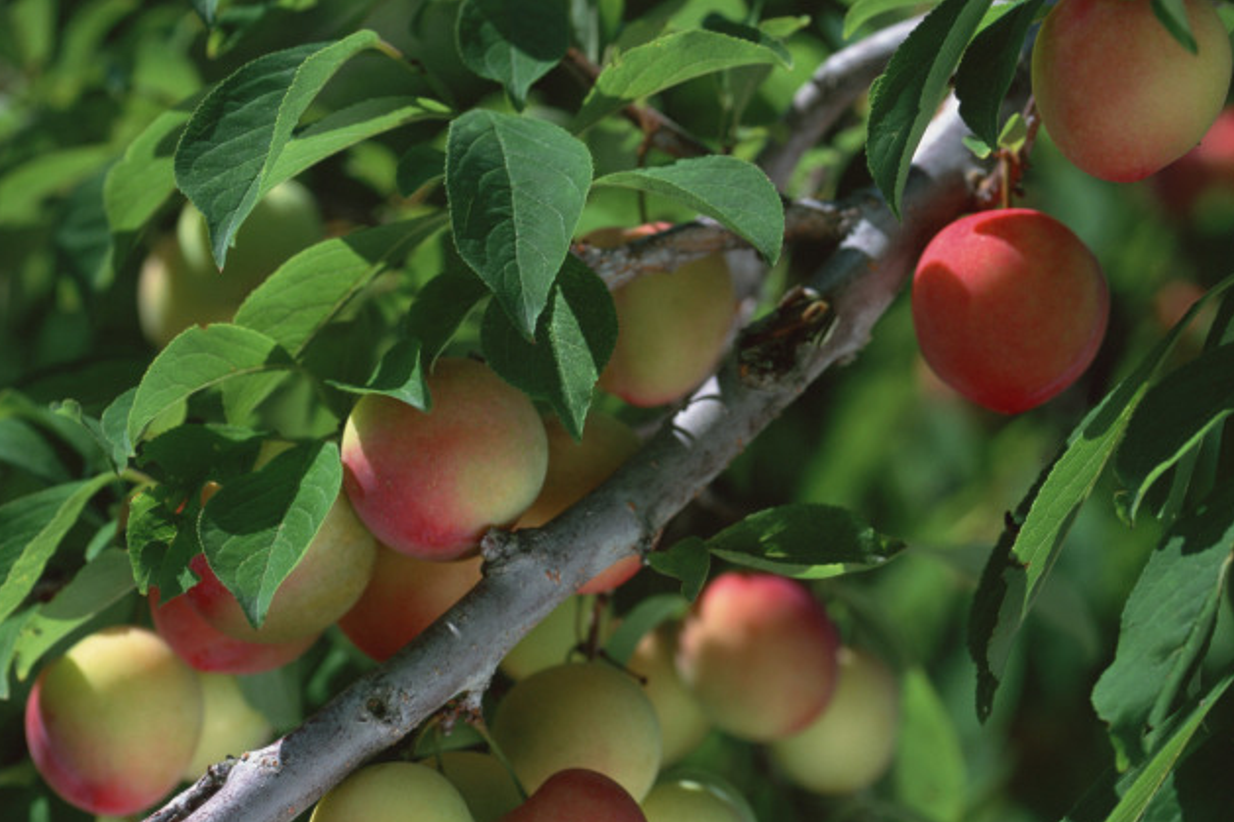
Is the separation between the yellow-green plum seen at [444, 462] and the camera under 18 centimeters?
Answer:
No
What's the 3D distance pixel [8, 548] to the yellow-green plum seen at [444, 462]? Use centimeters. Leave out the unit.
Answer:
10.0
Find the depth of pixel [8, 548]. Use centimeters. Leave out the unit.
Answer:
46.3
